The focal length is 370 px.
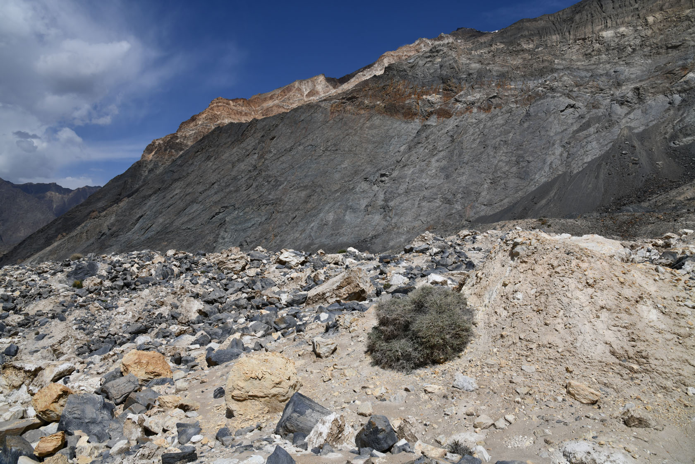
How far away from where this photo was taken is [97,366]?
22.7ft

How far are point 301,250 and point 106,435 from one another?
2212 centimetres

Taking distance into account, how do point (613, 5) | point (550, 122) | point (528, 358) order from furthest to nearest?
point (613, 5), point (550, 122), point (528, 358)

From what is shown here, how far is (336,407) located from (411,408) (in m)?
0.88

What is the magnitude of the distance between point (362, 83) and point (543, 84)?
56.6 ft

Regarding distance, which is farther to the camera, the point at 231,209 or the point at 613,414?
the point at 231,209

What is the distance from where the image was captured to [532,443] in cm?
334

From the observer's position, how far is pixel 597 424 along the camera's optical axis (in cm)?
337

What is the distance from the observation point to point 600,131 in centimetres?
2500

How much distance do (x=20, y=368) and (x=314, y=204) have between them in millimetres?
25043

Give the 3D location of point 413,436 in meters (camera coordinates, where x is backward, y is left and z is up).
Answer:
(-3.56, -0.64, -1.98)

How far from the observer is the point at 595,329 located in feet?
13.7

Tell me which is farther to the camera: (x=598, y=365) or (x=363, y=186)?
(x=363, y=186)

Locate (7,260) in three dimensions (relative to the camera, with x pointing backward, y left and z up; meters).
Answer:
(-49.28, 45.52, -3.85)

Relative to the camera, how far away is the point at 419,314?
210 inches

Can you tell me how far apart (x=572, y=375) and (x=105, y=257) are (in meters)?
15.8

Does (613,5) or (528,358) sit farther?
(613,5)

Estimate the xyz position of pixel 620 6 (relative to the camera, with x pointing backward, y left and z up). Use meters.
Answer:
(-31.80, -23.58, 19.50)

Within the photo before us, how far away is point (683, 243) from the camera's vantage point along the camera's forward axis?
7172mm

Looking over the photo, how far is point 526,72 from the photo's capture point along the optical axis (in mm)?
31672

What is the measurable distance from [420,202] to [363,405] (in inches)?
956

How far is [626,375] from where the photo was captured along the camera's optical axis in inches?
147

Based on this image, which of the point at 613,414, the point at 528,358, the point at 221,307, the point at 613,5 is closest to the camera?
the point at 613,414
